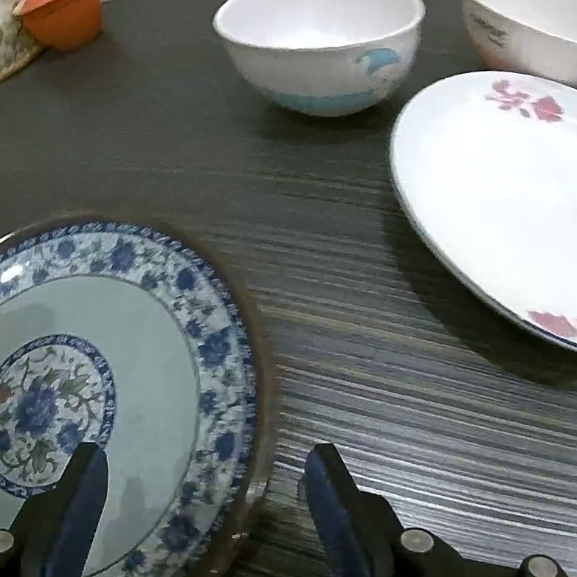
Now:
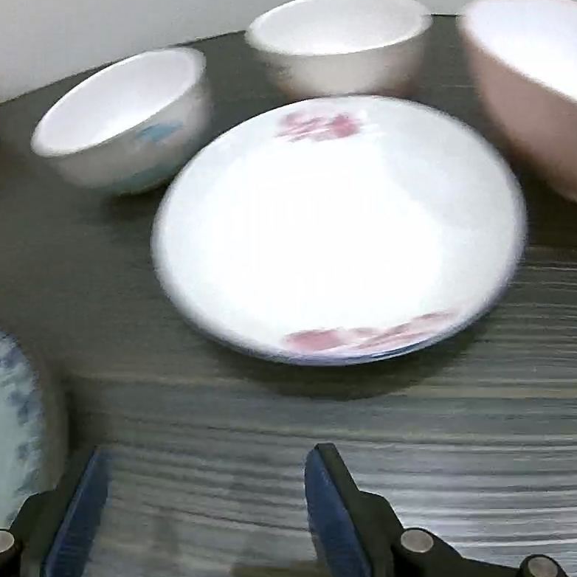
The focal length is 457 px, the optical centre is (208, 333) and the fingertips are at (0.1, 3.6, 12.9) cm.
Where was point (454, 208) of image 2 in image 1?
out of view
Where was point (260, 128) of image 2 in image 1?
[471, 86]
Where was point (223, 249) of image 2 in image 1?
[446, 201]
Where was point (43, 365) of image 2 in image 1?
[241, 295]
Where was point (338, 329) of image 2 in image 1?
[566, 317]
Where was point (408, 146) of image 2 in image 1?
out of view
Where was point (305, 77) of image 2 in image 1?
[517, 49]
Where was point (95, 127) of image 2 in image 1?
[297, 31]
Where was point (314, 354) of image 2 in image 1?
[562, 338]
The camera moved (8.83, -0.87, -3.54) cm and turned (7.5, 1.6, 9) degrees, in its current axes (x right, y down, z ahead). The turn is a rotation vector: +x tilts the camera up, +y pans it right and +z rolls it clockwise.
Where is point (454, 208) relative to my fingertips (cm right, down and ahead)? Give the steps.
Match in image 1: out of view, so can't triangulate
Depth ≈ 19.2 cm
Right of the camera ≈ 11.9 cm
Down from the camera ≈ -6.1 cm
From the fingertips = (right, down, depth) − fingertips = (11.9, -6.1, 19.2) − (0.1, 3.6, 12.9) = (11.8, -9.7, 6.3) cm
Would closing now pinch that exact spot? no
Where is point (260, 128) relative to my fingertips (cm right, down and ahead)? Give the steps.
Match in image 1: (471, 86)
Lens distortion: too large to triangulate
Depth ≈ 25.0 cm
Right of the camera ≈ 3.1 cm
Down from the camera ≈ -12.2 cm
From the fingertips = (right, down, depth) − fingertips = (3.1, -12.2, 25.0) − (0.1, 3.6, 12.9) = (3.0, -15.8, 12.1) cm
Would closing now pinch that exact spot? no
